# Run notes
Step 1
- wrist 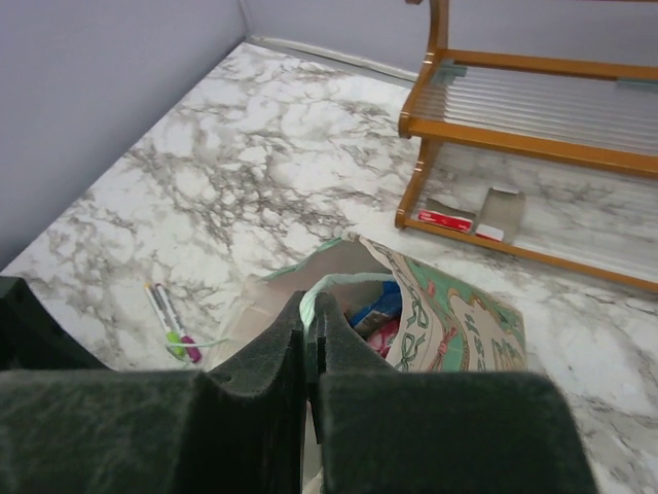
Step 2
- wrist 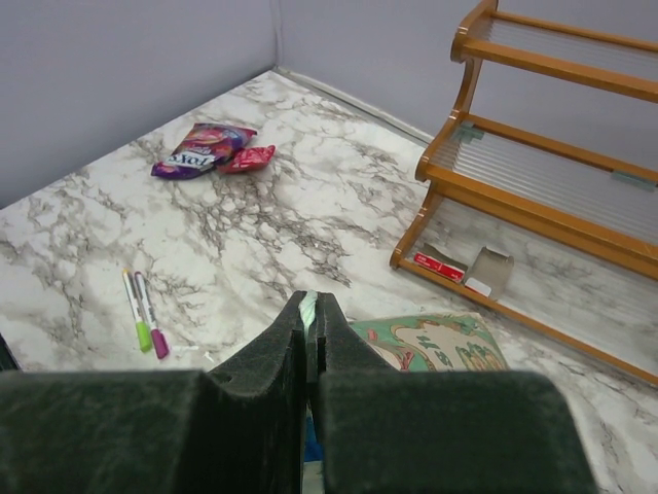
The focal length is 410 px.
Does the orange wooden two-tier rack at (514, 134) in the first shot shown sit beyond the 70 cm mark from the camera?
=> No
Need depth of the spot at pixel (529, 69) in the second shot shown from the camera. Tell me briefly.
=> Roughly 38 cm.
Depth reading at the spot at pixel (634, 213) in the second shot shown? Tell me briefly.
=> Somewhere near 45 cm.
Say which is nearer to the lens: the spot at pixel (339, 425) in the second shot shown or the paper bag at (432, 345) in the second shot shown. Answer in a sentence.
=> It looks like the spot at pixel (339, 425) in the second shot shown is nearer.
